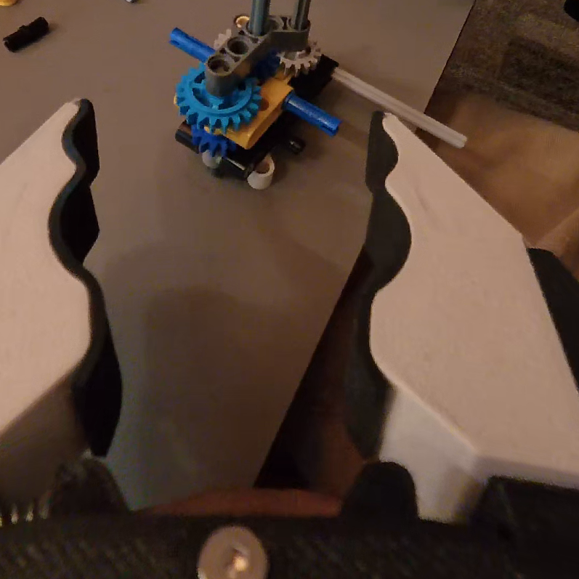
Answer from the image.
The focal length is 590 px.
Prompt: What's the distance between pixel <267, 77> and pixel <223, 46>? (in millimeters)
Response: 18 millimeters

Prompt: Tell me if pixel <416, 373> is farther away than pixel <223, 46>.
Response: no

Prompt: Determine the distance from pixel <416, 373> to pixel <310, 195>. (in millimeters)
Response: 107 millimeters

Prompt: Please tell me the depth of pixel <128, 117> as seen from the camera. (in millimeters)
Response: 175 millimeters

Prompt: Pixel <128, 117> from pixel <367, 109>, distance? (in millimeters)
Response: 80 millimeters

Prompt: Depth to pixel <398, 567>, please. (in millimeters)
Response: 57 millimeters

